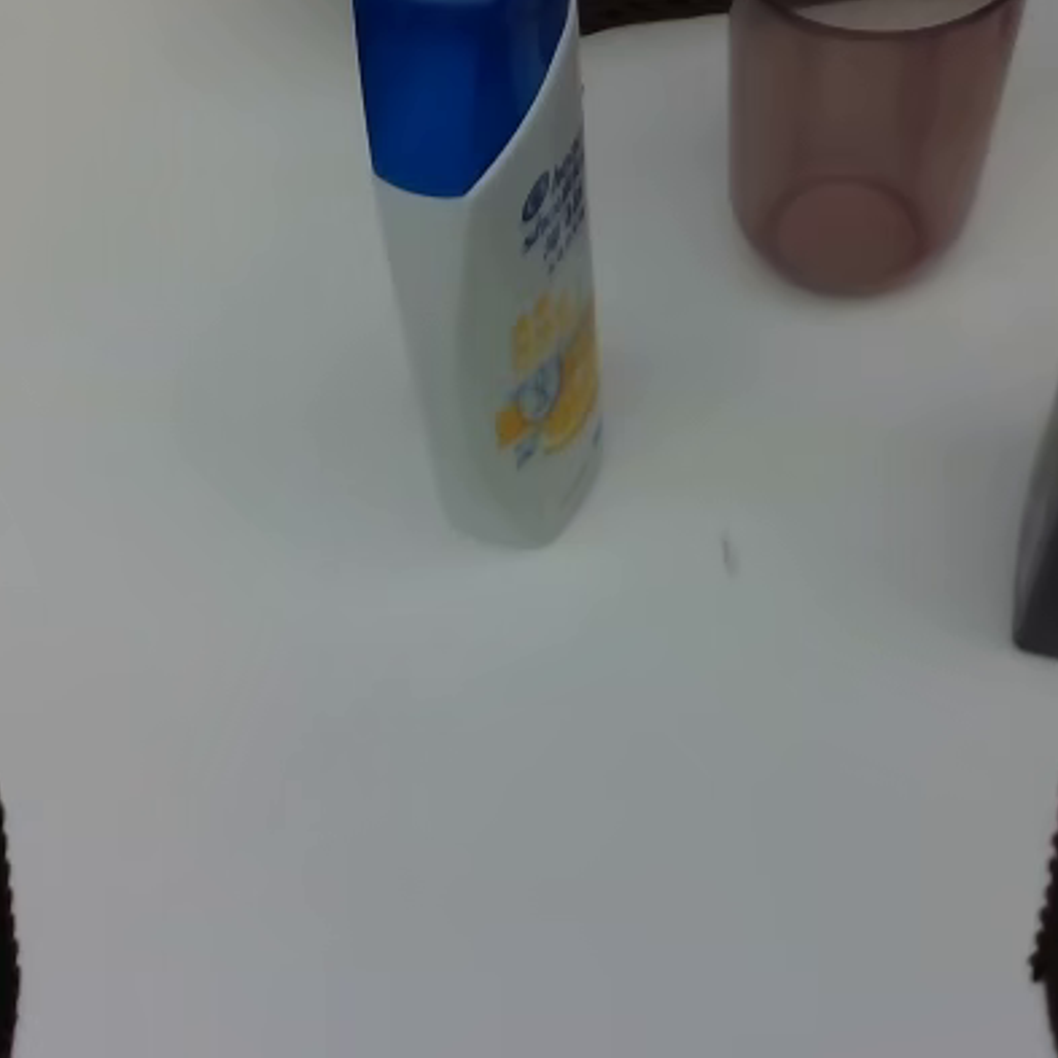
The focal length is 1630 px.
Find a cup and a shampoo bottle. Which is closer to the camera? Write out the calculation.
Cup: pixel (873, 63), depth ≈ 37.6 cm
Shampoo bottle: pixel (488, 195), depth ≈ 31.9 cm
Compare the depths: 31.9 < 37.6
Closer: shampoo bottle
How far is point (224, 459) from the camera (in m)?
0.446
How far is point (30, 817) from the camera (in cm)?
39.1
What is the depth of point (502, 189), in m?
0.320
